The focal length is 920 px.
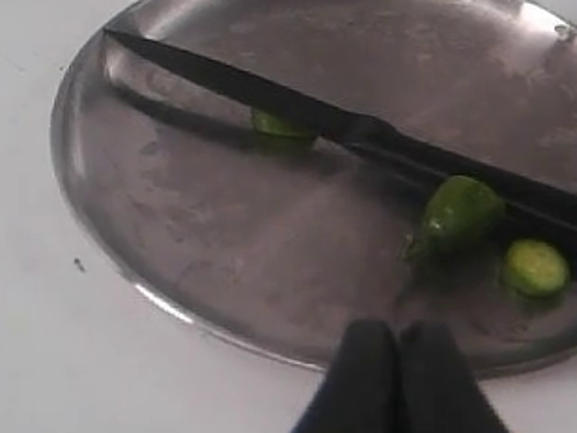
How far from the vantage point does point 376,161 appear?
14.15 inches

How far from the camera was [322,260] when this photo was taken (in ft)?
1.065

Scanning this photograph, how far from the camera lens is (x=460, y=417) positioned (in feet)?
0.298

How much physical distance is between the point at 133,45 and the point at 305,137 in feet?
0.288

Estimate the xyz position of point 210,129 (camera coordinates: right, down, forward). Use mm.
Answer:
(-32, -35, 375)

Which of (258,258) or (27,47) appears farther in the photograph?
(27,47)

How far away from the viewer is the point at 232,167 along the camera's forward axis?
359 mm

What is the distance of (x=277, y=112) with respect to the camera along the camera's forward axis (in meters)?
0.368

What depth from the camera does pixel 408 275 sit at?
32.3 cm

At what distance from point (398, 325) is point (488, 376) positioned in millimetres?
35

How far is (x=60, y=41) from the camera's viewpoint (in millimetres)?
418

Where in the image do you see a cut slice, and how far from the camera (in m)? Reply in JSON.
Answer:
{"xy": [536, 269], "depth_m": 0.322}

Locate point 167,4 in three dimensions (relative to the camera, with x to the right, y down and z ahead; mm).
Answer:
(-57, -99, 433)

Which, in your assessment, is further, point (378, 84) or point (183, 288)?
point (378, 84)

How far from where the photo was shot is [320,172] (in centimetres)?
36.0

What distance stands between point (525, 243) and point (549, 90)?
11.8cm

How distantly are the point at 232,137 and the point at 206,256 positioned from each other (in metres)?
0.069

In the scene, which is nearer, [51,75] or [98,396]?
[98,396]
